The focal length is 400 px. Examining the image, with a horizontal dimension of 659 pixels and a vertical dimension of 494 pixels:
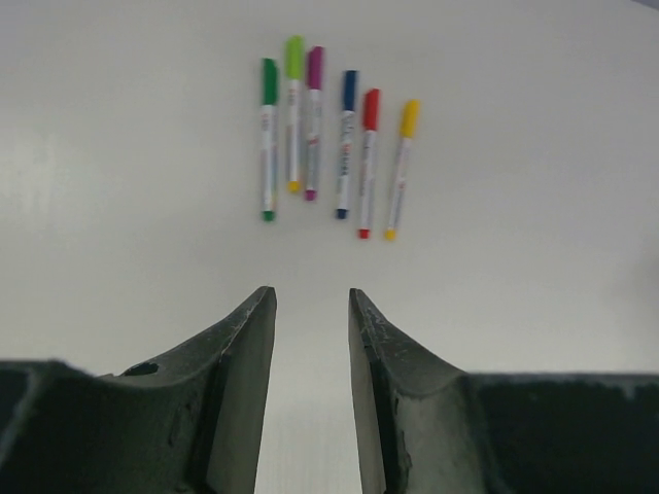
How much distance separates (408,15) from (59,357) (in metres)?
0.43

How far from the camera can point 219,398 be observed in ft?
0.26

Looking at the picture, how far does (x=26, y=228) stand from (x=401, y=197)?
302mm

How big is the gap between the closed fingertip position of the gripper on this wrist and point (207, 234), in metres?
0.20

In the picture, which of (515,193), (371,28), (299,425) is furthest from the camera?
(515,193)

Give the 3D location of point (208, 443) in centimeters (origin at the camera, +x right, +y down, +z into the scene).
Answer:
(-2.2, 3.5, 7.3)

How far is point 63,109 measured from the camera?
29.7 cm

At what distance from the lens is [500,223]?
0.42 m

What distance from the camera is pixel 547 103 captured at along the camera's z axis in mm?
459

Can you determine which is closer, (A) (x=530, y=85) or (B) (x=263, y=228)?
(B) (x=263, y=228)

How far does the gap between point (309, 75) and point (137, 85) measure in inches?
5.65

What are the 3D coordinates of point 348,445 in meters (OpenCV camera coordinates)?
(0.017, 0.168, 0.345)

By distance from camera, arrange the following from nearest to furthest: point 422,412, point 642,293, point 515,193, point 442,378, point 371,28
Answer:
point 422,412 < point 442,378 < point 371,28 < point 515,193 < point 642,293

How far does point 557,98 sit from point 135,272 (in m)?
0.48

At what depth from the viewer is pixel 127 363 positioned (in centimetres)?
29.6

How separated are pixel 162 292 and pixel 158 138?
122 mm

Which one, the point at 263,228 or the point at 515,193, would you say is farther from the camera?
the point at 515,193

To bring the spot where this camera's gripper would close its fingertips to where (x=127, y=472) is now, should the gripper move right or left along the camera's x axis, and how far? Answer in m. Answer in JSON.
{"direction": "left", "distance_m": 0.027}

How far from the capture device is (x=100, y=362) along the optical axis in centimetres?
29.0

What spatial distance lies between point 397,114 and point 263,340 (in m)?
0.32

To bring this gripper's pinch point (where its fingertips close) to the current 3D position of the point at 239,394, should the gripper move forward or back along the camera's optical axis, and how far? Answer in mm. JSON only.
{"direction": "back", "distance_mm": 51}

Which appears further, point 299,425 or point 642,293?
point 642,293

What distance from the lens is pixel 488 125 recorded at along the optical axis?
0.43m

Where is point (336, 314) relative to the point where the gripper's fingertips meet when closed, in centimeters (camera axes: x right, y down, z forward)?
(0.6, 3.8, 20.3)

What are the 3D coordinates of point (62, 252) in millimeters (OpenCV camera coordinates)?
(-192, 2, 289)

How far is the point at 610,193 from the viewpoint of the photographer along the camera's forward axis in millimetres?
480

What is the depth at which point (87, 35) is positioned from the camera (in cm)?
30.7
